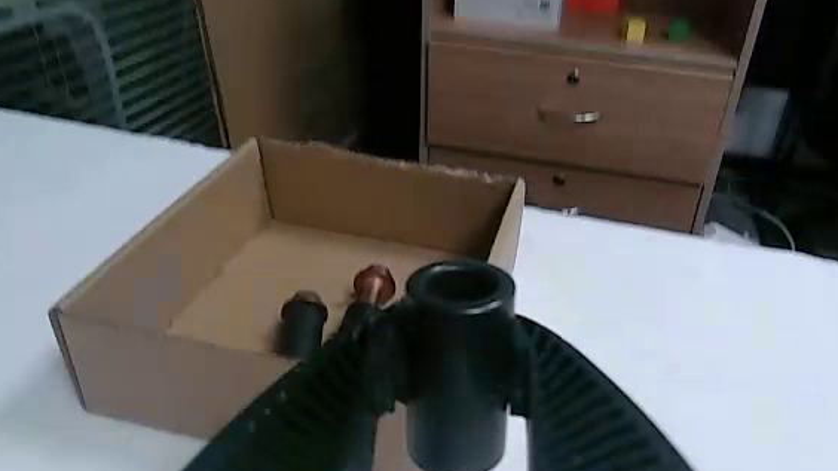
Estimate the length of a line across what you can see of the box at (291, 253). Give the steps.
Physical size ≈ 18.6 cm
Opposite edges: (72, 376), (443, 169)
Size in pixels = √((443 − 72)² + (376 − 169)²) = 425 px
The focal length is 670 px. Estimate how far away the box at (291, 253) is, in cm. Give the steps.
Depth = focal length × physical size ÷ size in pixels = 670 × 18.6 ÷ 425 = 29.3 cm
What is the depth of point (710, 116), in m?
1.068
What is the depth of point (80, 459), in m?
0.248
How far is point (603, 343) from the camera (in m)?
0.321
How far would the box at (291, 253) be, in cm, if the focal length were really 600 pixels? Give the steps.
Depth = focal length × physical size ÷ size in pixels = 600 × 18.6 ÷ 425 = 26.3 cm
